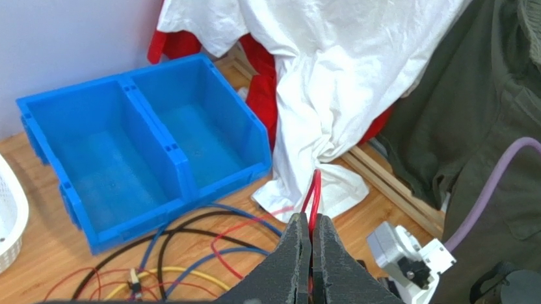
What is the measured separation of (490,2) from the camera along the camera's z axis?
0.578 m

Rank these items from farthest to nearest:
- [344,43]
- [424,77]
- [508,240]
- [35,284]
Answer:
[344,43], [424,77], [35,284], [508,240]

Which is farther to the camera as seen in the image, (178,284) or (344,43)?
(344,43)

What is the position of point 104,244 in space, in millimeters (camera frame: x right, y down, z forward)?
(-227, 129, 601)

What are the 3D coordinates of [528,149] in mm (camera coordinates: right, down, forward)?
(323, -4, 497)

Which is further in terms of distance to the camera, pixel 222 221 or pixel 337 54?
pixel 337 54

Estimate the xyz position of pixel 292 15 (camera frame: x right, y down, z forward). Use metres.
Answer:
(0.040, -0.230, 0.726)

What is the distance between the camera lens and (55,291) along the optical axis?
59.0 cm

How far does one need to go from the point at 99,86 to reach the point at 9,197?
8.21 inches

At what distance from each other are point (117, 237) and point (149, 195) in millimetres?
113

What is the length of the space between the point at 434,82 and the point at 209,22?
0.397 meters

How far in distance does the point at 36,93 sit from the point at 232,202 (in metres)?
0.355

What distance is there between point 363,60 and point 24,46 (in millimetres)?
540

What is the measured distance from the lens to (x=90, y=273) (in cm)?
61.0

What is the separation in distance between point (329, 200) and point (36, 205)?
0.464 metres

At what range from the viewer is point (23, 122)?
2.083 ft

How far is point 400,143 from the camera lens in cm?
83.7

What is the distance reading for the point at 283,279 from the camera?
0.282ft

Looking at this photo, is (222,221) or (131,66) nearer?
(222,221)

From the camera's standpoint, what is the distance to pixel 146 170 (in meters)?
0.739

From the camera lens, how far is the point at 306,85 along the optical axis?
0.799 metres

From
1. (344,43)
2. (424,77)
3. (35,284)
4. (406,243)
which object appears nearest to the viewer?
(406,243)

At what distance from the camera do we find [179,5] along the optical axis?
27.79 inches
